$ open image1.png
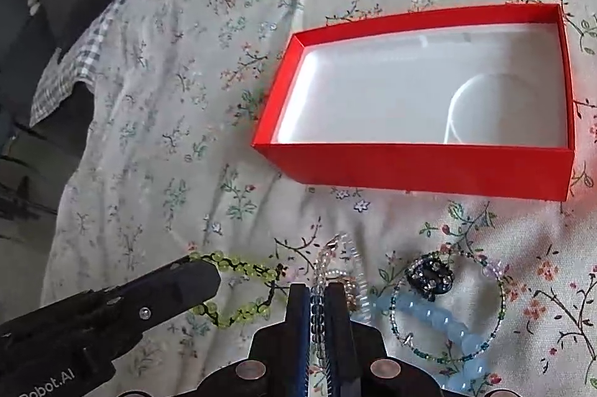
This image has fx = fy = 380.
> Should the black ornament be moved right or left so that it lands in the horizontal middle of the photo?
left
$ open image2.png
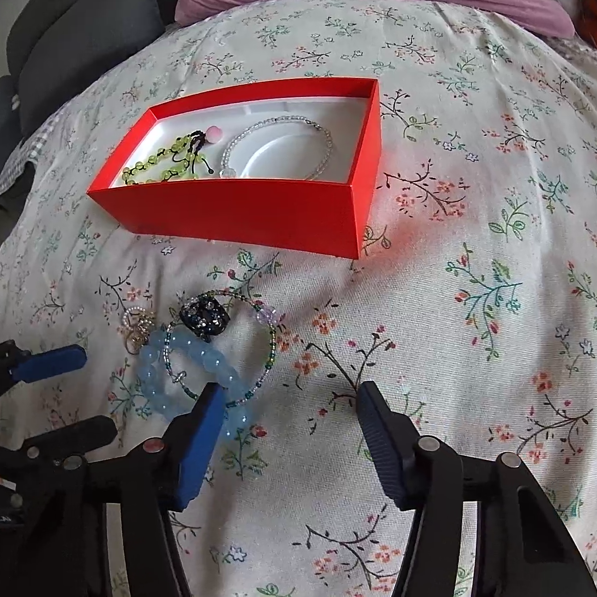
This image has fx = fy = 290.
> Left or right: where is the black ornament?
left
